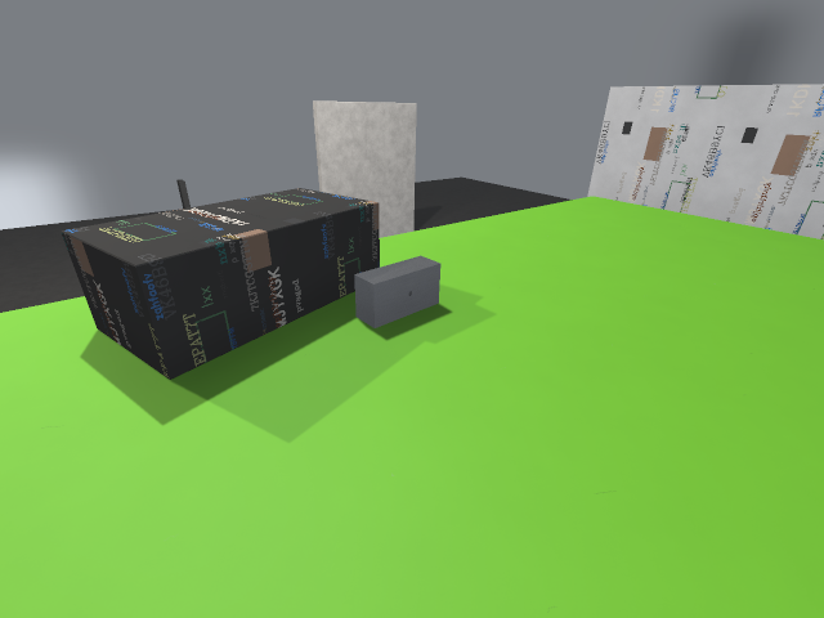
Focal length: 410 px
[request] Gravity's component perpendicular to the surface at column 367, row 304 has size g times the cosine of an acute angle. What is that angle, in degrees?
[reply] 90 degrees
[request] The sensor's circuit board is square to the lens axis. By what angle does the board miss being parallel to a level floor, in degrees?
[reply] 63 degrees
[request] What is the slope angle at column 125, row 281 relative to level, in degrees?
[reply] 90 degrees
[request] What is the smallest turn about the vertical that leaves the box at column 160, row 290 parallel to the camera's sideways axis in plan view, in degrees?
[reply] 55 degrees
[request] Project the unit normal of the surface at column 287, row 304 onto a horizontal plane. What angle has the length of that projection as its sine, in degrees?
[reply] 90 degrees
